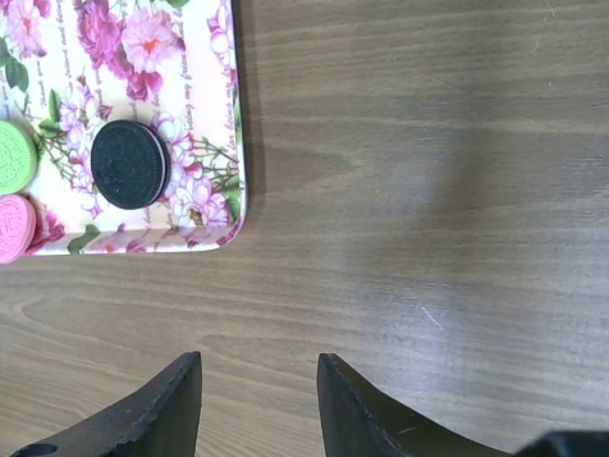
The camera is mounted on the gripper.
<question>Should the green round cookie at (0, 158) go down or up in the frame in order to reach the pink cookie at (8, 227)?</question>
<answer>down</answer>
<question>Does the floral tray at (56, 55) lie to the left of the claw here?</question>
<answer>Yes</answer>
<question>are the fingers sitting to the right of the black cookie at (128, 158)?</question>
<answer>Yes</answer>
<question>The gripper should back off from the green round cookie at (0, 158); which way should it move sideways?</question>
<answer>right</answer>
